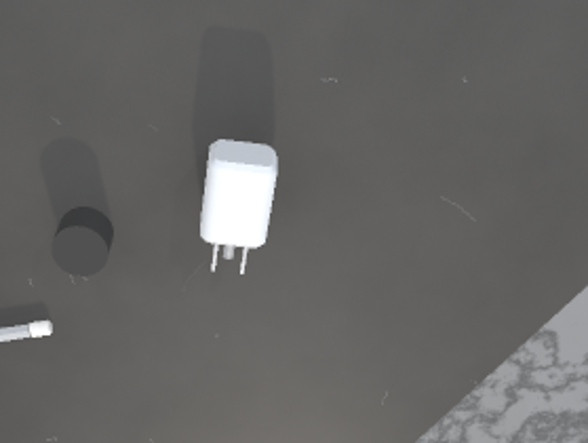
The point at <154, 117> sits 14.4 inches from the camera.
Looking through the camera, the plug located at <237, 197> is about 14.0 inches away.
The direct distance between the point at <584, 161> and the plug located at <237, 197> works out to 5.9 inches.
